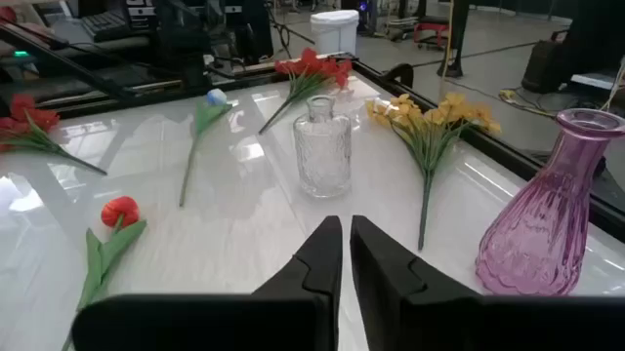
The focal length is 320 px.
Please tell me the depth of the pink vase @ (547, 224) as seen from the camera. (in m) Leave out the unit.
0.206
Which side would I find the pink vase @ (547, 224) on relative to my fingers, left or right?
right
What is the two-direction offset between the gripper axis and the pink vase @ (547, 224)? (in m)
right 0.142 / down 0.046
